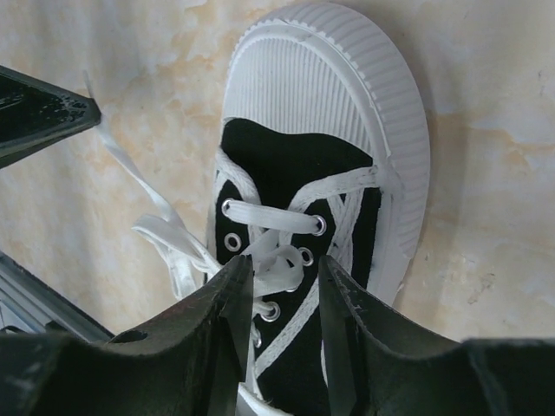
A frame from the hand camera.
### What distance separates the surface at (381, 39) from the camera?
about 5.5 in

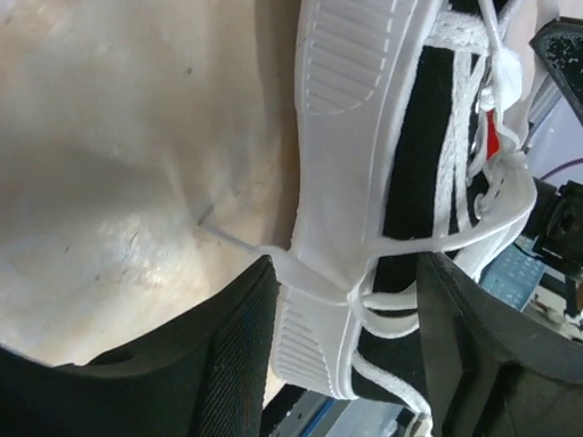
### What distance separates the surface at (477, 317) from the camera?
about 3.6 in

